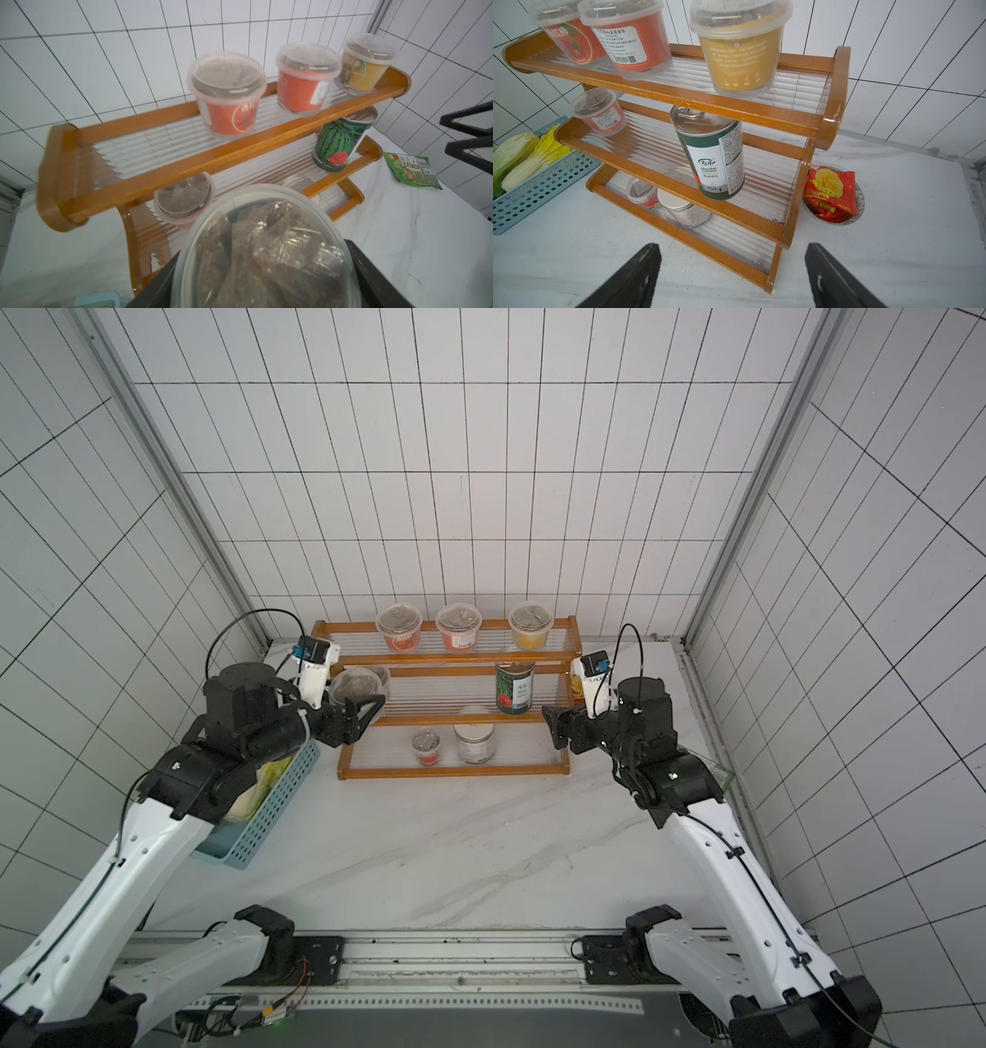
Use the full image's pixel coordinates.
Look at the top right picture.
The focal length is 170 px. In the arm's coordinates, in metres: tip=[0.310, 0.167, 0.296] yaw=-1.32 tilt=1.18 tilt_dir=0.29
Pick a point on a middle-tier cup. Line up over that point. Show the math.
Middle-tier cup: at (598, 112)
Where the gripper would land: (747, 296)
Offset right in the image ≈ -0.265 m
Offset up in the image ≈ 0.243 m
Image right, in the arm's axes = (cos(yaw), sin(yaw)) = (cos(-1.32), sin(-1.32)) = (0.248, -0.969)
Image up, in the arm's axes = (-sin(yaw), cos(yaw)) = (0.969, 0.248)
Move = offset right × image right + offset up × image up = -0.265 × (0.248, -0.969) + 0.243 × (0.969, 0.248) = (0.170, 0.317) m
Goal = tip + move = (0.310, 0.167) + (0.170, 0.317) = (0.480, 0.484) m
Length of the move = √(0.170² + 0.317²) = 0.360 m
Lined up already (within 0.02 m)? 0.360 ≥ 0.02, so no
